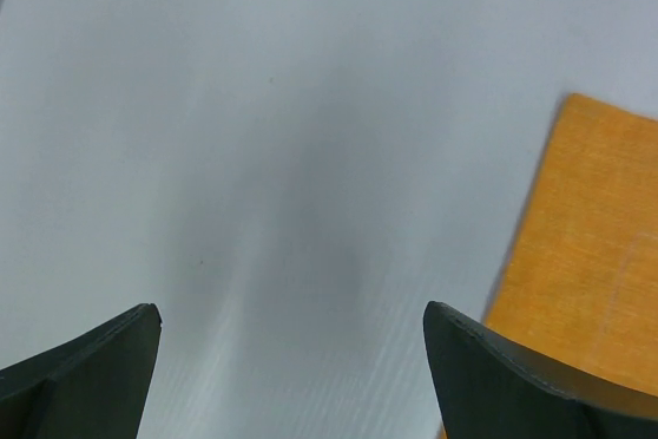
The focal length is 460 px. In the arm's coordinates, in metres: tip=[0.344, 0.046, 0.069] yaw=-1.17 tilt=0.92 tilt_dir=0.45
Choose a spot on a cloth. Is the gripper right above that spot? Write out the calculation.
Cloth: at (599, 256)
Going straight down, the gripper lands at: (298, 306)
Error right in the picture ≈ 0.125 m
Error up in the picture ≈ 0.021 m
Picture right, in the arm's axes = (cos(yaw), sin(yaw)) = (cos(-1.17), sin(-1.17)) = (0.390, -0.921)
Picture up, in the arm's axes = (-sin(yaw), cos(yaw)) = (0.921, 0.390)
Move = error right × picture right + error up × picture up = 0.125 × (0.390, -0.921) + 0.021 × (0.921, 0.390) = (0.068, -0.107) m
New position = tip + move = (0.344, 0.046) + (0.068, -0.107) = (0.412, -0.061) m
Length of the move = √(0.068² + (-0.107)²) = 0.127 m
Lined up (within 0.02 m)? 0.127 ≥ 0.02, so no
